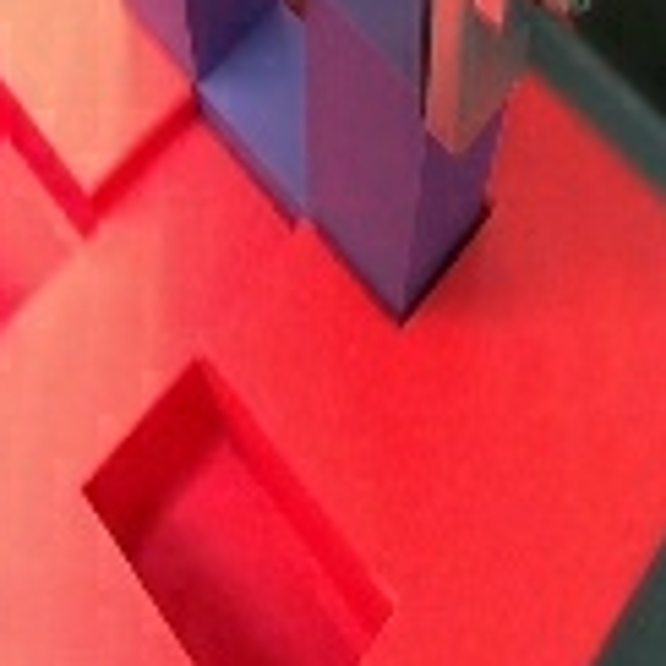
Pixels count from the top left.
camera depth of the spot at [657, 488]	18.2 cm
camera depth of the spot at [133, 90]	21.5 cm
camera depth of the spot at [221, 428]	23.1 cm
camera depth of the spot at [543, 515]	18.0 cm
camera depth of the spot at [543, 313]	19.4 cm
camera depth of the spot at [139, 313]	20.6 cm
